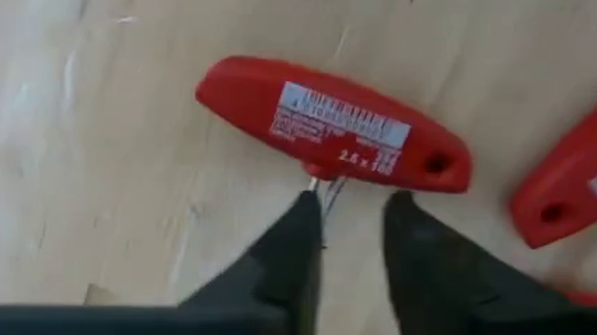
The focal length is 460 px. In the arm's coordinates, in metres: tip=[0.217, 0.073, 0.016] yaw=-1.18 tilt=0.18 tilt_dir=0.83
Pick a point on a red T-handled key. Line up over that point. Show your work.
Red T-handled key: pixel (332, 142)
Spot straight below the gripper: (355, 185)
Offset right in the picture ~ -0.006 m
Offset up in the picture ~ 0.017 m
Picture right, in the arm's axes = (cos(yaw), sin(yaw)) = (cos(-1.18), sin(-1.18)) = (0.381, -0.925)
Picture up, in the arm's axes = (-sin(yaw), cos(yaw)) = (0.925, 0.381)
Move = offset right * picture right + offset up * picture up = -0.006 * (0.381, -0.925) + 0.017 * (0.925, 0.381) = (0.013, 0.012) m
New position = tip + move = (0.217, 0.073) + (0.013, 0.012) = (0.230, 0.085) m
Distance to move = sqrt(0.013**2 + 0.012**2) = 0.018 m
Already lined up (within 0.02 m)? 0.018 < 0.02, so yes
